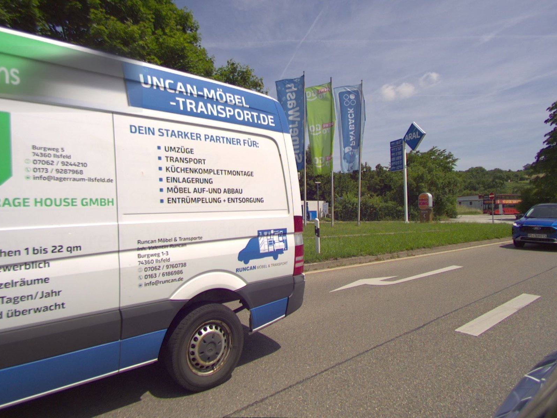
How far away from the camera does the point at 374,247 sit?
1100 cm

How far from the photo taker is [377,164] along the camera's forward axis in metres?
59.2

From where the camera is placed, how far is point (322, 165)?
2339cm

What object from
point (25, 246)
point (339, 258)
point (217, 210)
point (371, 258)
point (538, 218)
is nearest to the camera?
point (25, 246)

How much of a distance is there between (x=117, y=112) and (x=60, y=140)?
455mm

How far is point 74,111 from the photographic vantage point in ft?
7.43

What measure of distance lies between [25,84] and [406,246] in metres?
11.2

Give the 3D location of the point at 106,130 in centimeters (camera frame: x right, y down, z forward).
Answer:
(-123, -54, 239)

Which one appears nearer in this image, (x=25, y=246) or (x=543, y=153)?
(x=25, y=246)

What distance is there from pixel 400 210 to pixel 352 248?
28405 millimetres

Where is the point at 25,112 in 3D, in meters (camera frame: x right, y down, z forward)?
(-1.59, -0.58, 2.07)

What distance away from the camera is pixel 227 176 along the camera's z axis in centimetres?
301

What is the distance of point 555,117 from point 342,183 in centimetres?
2548

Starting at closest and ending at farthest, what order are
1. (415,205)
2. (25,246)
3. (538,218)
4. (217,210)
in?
(25,246) → (217,210) → (538,218) → (415,205)

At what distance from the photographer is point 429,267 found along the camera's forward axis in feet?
29.1

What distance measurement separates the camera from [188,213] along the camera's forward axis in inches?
108

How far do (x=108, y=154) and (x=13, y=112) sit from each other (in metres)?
0.58

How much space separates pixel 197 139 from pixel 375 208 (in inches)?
1374

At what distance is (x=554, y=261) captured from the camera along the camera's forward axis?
1017 cm

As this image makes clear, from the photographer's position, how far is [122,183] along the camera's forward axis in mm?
2404

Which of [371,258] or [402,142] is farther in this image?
[402,142]

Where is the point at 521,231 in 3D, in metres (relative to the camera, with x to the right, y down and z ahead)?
(8.96, 0.78, 13.37)

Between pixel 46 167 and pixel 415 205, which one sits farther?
pixel 415 205
